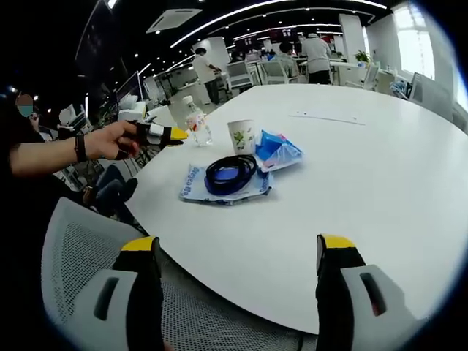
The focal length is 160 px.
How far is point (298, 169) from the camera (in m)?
0.313
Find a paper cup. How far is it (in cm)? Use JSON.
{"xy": [241, 129], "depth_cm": 33.9}
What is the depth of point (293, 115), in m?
0.518
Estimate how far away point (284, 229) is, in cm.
22.4
